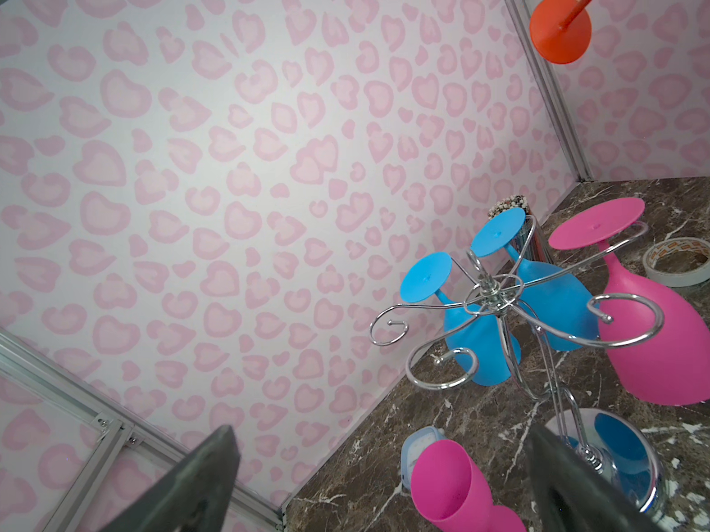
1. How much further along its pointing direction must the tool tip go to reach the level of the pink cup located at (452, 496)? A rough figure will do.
~17 cm
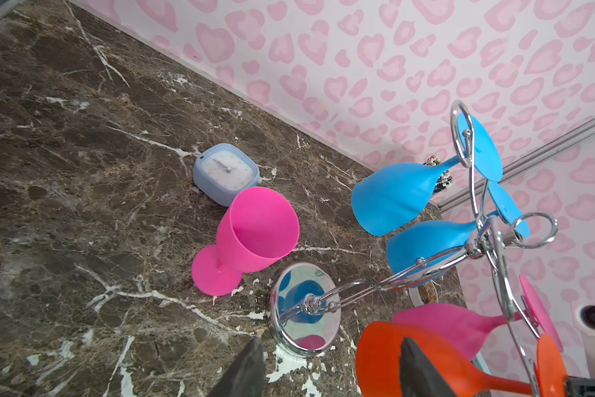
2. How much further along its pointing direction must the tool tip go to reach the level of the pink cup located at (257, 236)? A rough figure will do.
~22 cm
